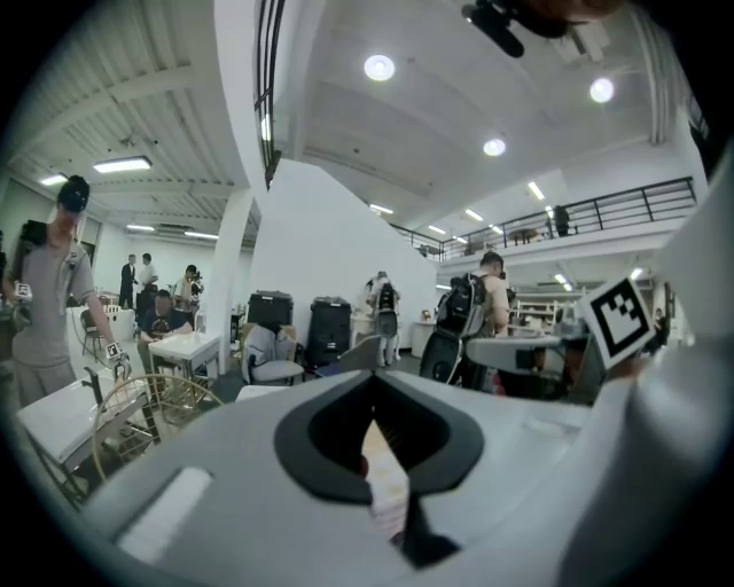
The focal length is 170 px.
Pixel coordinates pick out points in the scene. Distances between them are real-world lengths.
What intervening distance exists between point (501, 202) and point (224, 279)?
9.019 meters

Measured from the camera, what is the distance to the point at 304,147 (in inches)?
190.15

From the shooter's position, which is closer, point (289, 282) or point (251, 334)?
point (251, 334)

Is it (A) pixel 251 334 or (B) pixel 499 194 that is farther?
(B) pixel 499 194

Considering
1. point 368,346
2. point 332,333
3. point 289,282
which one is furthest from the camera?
point 289,282

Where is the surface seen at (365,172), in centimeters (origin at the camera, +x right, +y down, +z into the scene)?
(-14.4, -422.8, 578.1)

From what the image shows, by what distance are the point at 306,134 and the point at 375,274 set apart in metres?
5.125

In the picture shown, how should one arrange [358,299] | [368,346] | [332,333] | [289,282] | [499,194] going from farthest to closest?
[499,194]
[358,299]
[289,282]
[332,333]
[368,346]

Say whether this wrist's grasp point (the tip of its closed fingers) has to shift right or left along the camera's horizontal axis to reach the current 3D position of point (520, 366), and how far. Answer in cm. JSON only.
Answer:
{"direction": "right", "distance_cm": 13.4}

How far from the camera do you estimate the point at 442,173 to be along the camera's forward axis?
527.8cm

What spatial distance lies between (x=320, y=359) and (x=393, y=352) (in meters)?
1.466

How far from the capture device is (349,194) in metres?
3.270

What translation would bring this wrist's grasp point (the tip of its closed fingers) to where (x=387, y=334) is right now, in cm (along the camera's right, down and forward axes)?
(30.2, 79.1, 279.4)

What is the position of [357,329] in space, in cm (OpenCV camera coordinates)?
(-20.2, 75.3, 287.2)

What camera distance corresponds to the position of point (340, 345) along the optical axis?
2.353m

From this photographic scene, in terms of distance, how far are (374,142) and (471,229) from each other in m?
6.958

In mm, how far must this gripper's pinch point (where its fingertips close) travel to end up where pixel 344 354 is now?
1220

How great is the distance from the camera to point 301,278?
2.842 m

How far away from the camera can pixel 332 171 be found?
595.4 centimetres

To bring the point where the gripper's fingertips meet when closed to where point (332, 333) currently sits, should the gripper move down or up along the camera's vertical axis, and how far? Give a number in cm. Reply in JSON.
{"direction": "down", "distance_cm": 60.4}

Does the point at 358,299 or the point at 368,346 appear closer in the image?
the point at 368,346

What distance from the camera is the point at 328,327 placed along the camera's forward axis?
2.290m

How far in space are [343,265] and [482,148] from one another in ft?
17.694

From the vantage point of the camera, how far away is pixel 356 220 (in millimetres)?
3324

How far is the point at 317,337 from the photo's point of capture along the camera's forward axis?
7.436ft

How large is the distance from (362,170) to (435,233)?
555.5 centimetres

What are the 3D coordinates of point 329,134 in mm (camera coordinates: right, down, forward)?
(-1235, -4736, 4320)
